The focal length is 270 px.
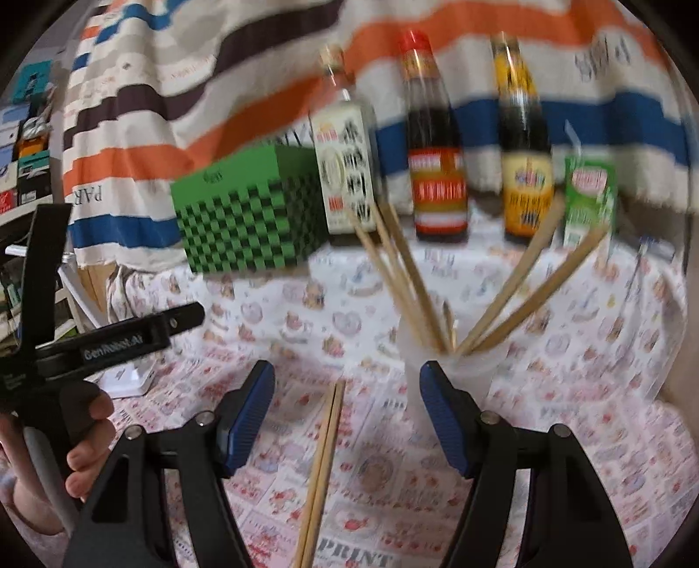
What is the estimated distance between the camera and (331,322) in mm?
321

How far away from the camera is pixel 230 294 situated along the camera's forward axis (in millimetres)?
348

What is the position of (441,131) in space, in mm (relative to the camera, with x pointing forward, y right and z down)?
(226, 96, -168)

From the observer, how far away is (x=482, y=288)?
0.249m

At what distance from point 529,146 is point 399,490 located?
0.333 meters

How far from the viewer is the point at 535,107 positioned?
0.167m

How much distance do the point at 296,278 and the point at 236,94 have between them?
0.896 ft

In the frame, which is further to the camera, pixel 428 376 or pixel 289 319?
pixel 289 319

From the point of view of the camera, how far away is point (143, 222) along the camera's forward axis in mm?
368

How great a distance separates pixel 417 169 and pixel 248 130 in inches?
10.15

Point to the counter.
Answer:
(590, 393)

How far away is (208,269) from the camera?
0.314 metres

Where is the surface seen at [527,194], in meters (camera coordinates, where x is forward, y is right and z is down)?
(0.209, 0.179, -0.100)

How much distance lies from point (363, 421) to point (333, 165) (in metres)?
0.272

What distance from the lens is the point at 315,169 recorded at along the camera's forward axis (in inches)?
11.86

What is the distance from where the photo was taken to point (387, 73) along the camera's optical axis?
0.225 m

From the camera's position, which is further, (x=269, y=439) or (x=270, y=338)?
(x=270, y=338)

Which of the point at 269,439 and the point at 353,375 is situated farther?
the point at 353,375

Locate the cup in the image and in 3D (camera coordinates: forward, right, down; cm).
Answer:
[471,374], at (16.9, 8.8, 5.6)
